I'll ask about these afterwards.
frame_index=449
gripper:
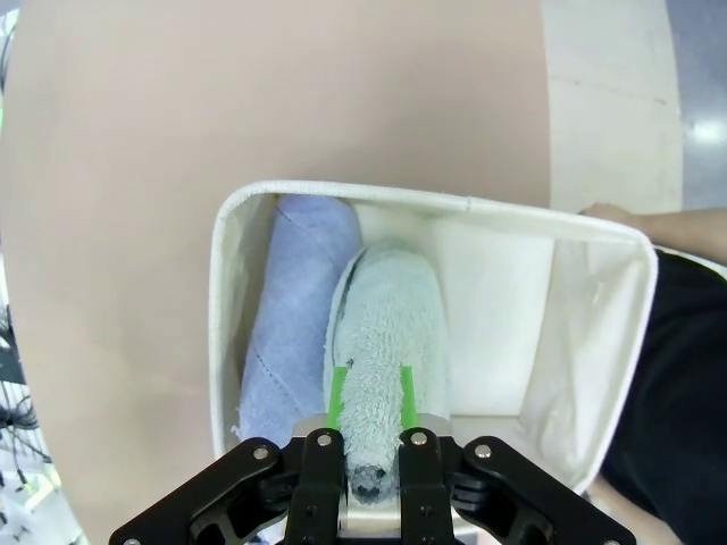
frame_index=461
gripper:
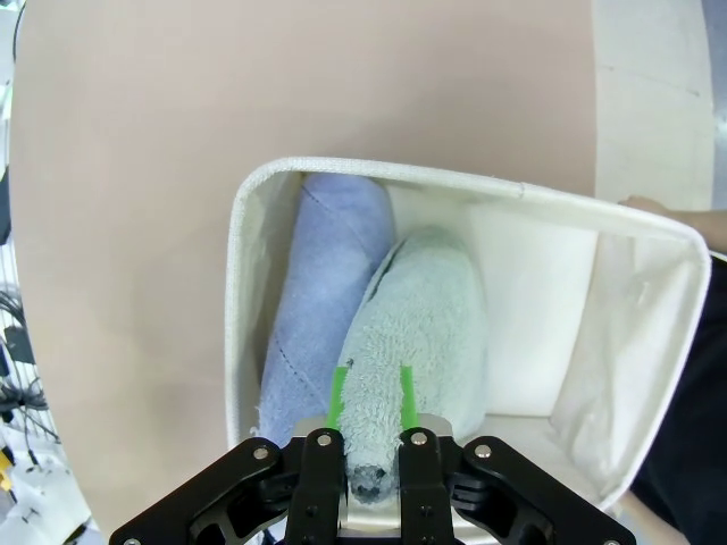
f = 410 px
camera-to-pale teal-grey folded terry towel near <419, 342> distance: 0.157 meters
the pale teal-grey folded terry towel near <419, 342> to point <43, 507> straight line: 0.766 meters
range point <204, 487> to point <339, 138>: 0.282 meters
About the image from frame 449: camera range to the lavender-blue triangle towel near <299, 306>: 0.269 meters
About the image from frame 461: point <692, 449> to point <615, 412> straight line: 0.157 meters
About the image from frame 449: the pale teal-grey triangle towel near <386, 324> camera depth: 0.159 meters
